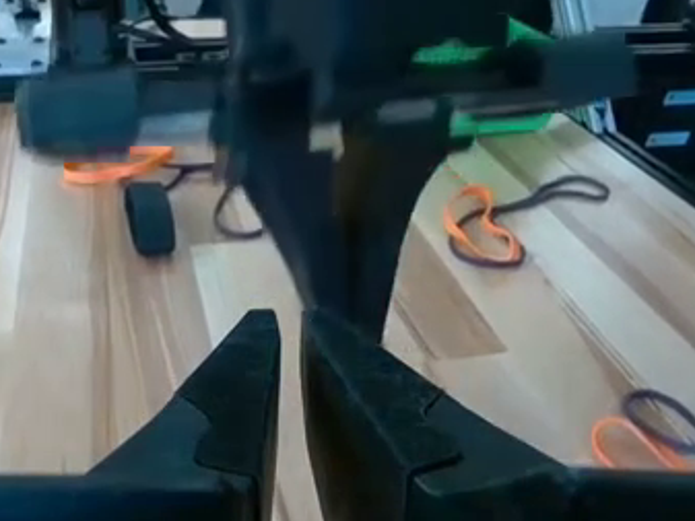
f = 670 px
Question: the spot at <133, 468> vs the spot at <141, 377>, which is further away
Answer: The spot at <141, 377>

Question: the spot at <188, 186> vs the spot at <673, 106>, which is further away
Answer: The spot at <673, 106>

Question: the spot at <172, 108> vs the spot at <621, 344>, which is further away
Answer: The spot at <621, 344>

